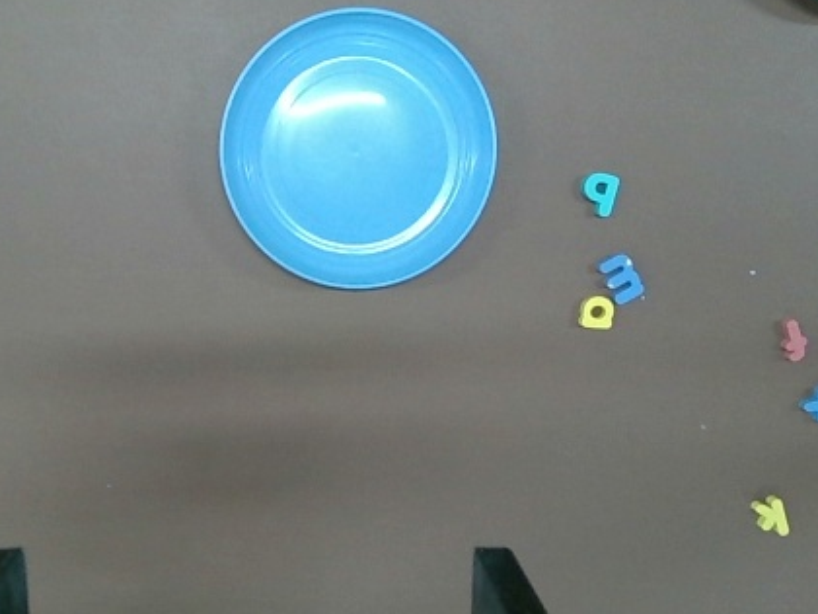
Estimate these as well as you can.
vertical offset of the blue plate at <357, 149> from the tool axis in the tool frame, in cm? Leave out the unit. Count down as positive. -12.3
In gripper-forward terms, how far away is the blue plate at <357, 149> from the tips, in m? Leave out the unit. 0.400
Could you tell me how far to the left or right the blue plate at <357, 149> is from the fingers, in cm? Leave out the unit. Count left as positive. -5.1
